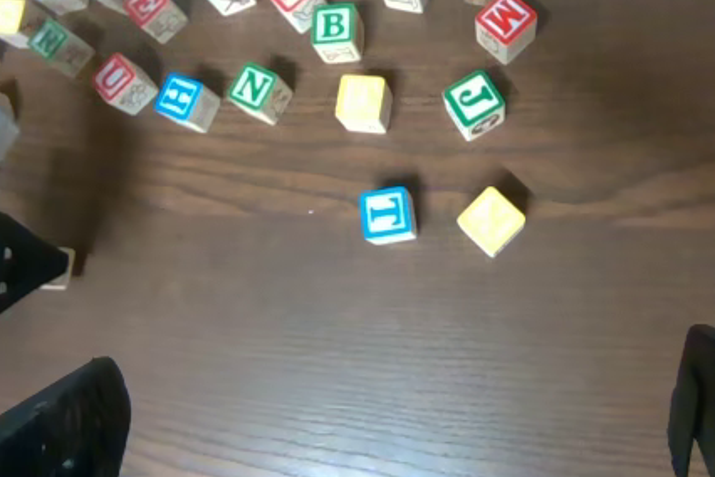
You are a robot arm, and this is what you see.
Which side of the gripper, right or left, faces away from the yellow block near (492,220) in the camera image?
left
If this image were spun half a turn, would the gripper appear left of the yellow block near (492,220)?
no
